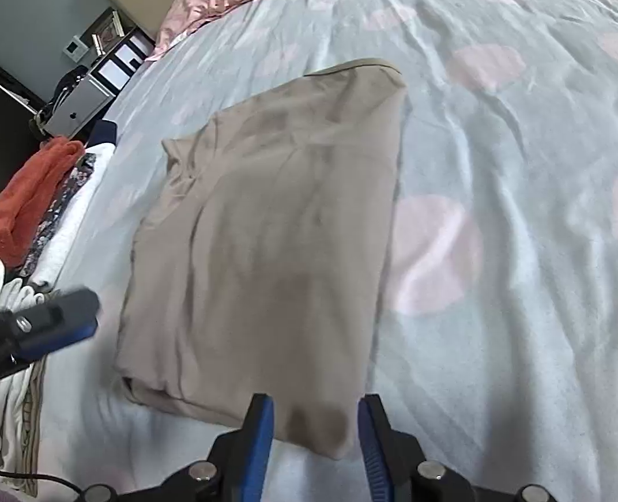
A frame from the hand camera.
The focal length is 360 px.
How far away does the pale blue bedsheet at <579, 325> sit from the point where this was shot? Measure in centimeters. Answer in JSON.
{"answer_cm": 11.7}
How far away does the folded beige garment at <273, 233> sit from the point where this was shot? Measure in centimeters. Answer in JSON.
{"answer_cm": 19.0}
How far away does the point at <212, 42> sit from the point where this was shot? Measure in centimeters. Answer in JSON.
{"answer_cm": 65.6}
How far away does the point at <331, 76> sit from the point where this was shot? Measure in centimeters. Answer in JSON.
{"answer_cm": 25.5}
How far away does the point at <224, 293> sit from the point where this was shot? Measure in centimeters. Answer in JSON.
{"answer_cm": 19.9}
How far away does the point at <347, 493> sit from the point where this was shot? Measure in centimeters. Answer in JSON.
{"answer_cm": 13.4}
